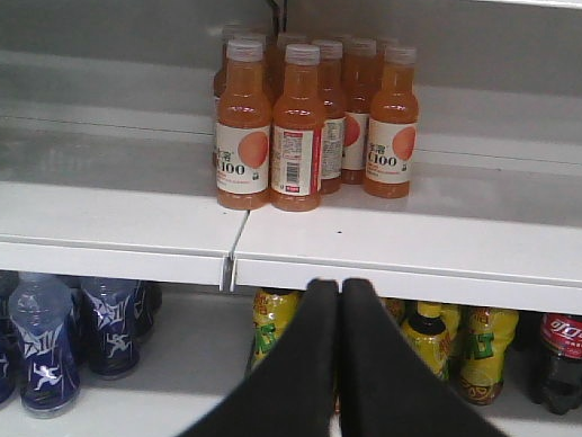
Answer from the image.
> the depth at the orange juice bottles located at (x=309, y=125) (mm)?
647 mm
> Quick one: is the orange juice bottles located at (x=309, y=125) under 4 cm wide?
no
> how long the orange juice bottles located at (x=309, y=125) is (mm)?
197 mm
